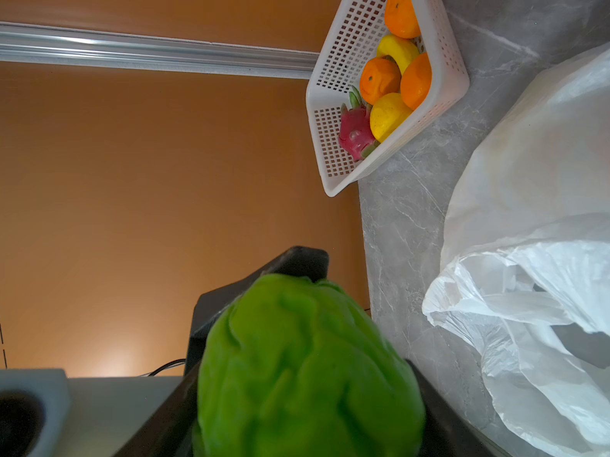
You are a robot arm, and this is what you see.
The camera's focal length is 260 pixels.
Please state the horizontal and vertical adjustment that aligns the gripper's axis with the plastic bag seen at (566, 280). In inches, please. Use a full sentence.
The in-plane displacement between the gripper axis and the plastic bag seen at (566, 280) amounts to 5.5 inches right and 0.0 inches up.
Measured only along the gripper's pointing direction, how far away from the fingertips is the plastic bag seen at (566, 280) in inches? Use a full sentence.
The gripper's remaining advance to be level with the plastic bag seen at (566, 280) is 1.9 inches.
